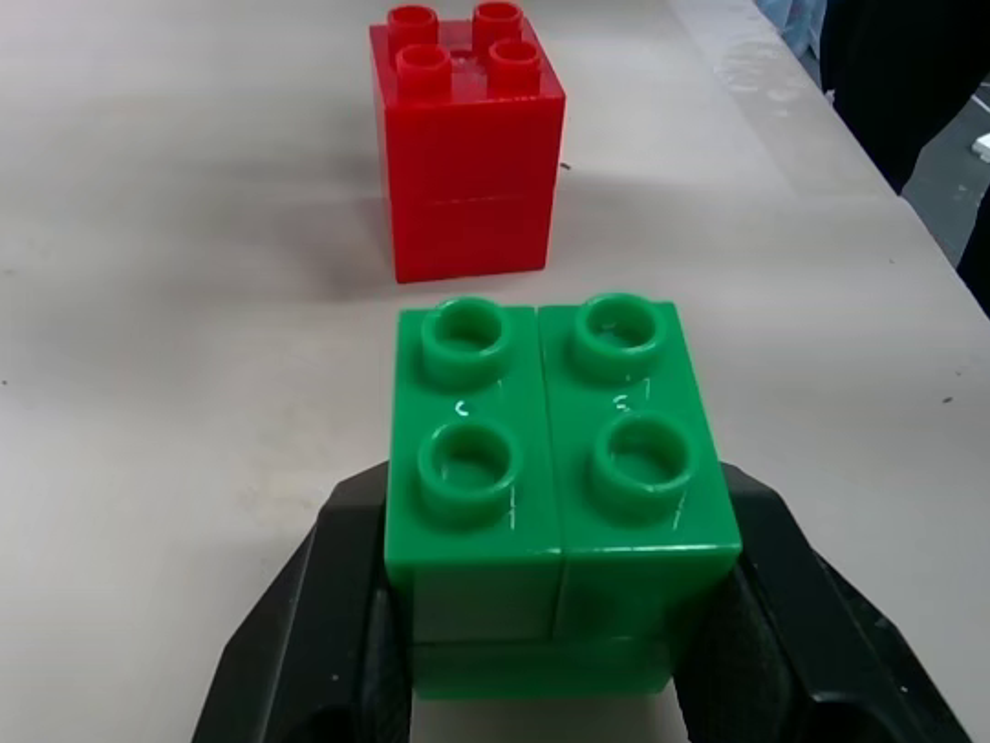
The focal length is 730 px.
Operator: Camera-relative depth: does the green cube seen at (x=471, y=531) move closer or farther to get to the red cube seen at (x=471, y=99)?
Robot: farther
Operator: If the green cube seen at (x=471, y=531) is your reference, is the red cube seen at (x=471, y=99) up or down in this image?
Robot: up
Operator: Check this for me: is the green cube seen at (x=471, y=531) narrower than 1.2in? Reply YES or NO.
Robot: YES
